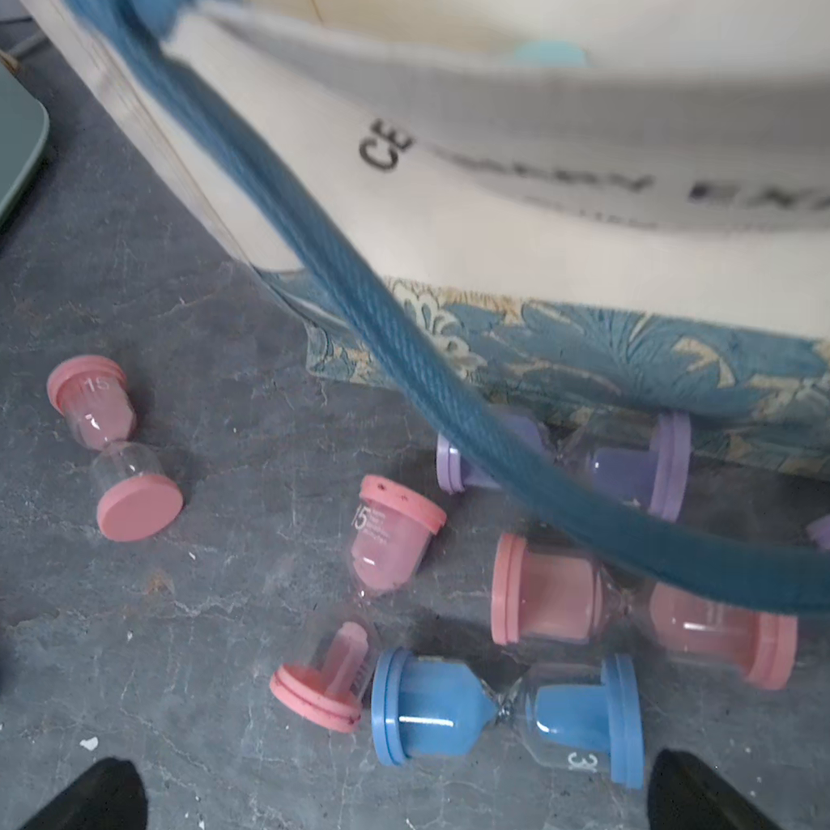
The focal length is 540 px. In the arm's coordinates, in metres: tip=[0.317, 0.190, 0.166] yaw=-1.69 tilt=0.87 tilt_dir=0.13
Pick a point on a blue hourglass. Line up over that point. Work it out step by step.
Blue hourglass: at (504, 717)
Spot straight below the gripper: (501, 733)
Offset right in the picture ≈ 0.001 m
Offset up in the picture ≈ 0.006 m
Picture right, in the arm's axes = (cos(yaw), sin(yaw)) = (cos(-1.69), sin(-1.69)) = (-0.119, -0.993)
Picture up, in the arm's axes = (-sin(yaw), cos(yaw)) = (0.993, -0.119)
Move = offset right × picture right + offset up × picture up = 0.001 × (-0.119, -0.993) + 0.006 × (0.993, -0.119) = (0.006, -0.002) m
Target = tip + move = (0.317, 0.190) + (0.006, -0.002) = (0.323, 0.188) m
Length of the move = √(0.006² + (-0.002)²) = 0.006 m
Lined up already (within 0.02 m)? 0.006 < 0.02, so yes
